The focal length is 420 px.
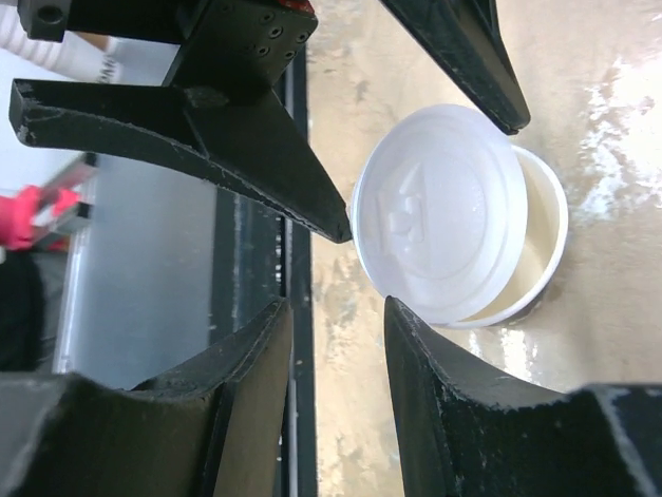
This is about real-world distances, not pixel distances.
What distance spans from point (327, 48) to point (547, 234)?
36.2cm

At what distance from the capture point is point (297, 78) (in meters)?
0.48

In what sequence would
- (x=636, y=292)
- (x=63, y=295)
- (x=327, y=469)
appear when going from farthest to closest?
(x=63, y=295) → (x=327, y=469) → (x=636, y=292)

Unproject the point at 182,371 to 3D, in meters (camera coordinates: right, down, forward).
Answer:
(-0.029, 0.024, 0.082)

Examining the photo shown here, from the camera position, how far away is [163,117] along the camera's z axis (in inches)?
5.74

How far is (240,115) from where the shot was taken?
0.552 ft

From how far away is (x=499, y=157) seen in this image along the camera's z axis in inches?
6.89

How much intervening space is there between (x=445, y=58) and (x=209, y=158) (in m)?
0.09

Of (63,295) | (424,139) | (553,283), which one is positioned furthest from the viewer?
(63,295)

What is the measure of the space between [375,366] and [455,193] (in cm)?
20.0

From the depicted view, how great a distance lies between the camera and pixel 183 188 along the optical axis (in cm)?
58.1

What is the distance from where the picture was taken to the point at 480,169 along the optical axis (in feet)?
0.57

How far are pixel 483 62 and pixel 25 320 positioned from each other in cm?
101.3

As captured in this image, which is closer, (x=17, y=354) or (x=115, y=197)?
(x=115, y=197)

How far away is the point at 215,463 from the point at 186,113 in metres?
0.13

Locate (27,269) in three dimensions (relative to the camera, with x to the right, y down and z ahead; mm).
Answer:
(-647, 45, 890)

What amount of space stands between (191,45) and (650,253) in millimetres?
256

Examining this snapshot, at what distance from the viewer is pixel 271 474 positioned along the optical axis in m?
0.11

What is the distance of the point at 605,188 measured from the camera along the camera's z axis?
251mm

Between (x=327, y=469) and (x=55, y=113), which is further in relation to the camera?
(x=327, y=469)

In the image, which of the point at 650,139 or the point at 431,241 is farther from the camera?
the point at 650,139

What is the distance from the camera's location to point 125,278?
2.103 feet

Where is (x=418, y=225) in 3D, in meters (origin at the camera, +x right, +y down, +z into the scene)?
(0.036, -0.009, 0.169)
